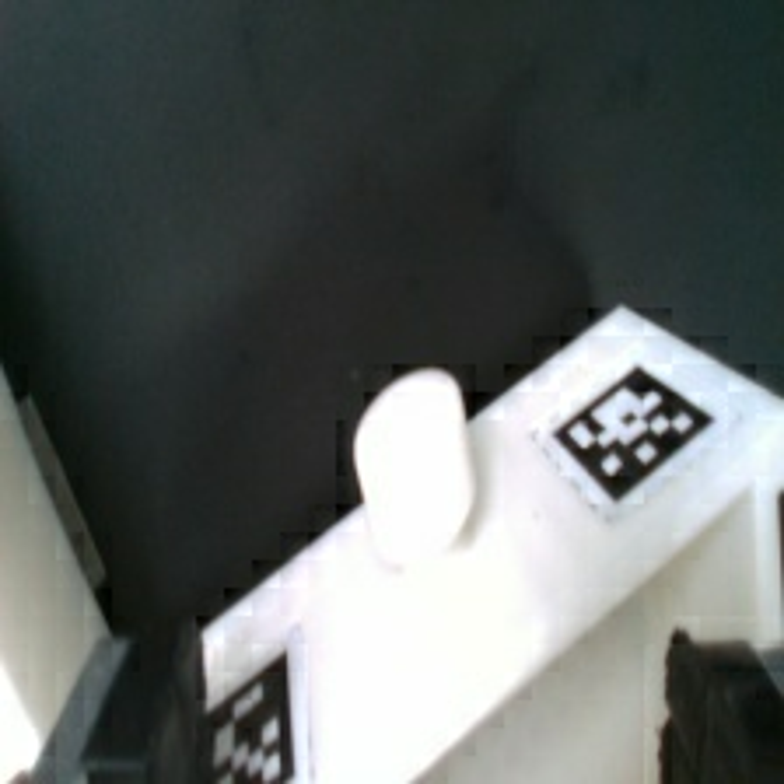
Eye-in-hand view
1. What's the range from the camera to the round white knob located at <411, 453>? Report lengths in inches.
Looks like 3.7 inches.
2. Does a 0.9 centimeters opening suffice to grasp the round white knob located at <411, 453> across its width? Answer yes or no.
No
